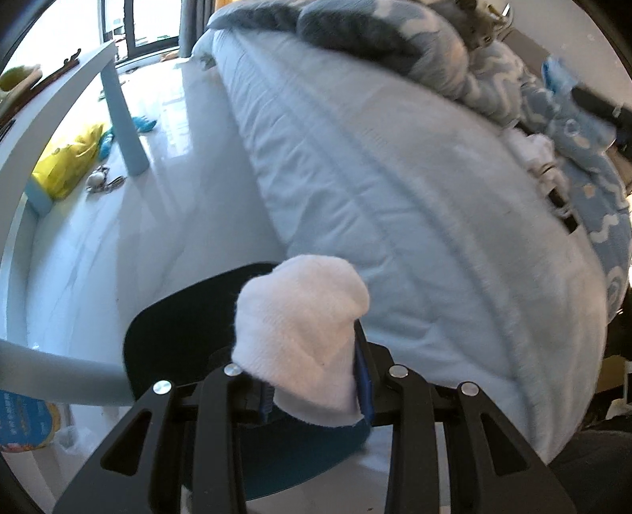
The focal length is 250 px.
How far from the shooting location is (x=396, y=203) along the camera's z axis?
164mm

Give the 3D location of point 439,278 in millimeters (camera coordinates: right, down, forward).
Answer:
(79, 14, 144)

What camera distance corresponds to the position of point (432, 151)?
0.154m

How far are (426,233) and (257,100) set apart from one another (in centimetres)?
33.7

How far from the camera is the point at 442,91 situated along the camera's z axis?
237 mm

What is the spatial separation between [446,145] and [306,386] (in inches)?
7.27

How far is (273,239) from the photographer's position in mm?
592

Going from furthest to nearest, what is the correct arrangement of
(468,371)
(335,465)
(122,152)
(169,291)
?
(122,152)
(169,291)
(335,465)
(468,371)

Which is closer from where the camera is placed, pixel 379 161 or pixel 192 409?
pixel 192 409

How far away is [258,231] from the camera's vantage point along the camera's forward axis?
59.5 cm

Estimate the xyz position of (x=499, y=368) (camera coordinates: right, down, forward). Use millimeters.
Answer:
(115, 68, 109)

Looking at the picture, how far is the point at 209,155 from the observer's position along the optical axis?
2.250ft

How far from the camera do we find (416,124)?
0.166 m

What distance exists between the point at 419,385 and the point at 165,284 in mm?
562

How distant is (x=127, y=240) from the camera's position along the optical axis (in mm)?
504

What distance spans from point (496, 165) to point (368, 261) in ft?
0.470

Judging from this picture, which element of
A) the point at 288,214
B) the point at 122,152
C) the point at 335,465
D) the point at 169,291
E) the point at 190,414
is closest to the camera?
the point at 190,414

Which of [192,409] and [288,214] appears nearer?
[192,409]

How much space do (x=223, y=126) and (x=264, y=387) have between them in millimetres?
931

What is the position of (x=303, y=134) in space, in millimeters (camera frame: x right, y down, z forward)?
(-13, -130, 238)

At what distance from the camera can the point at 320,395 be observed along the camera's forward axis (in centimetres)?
7.7

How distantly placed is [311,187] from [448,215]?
0.462 feet

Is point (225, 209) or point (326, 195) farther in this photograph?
point (225, 209)
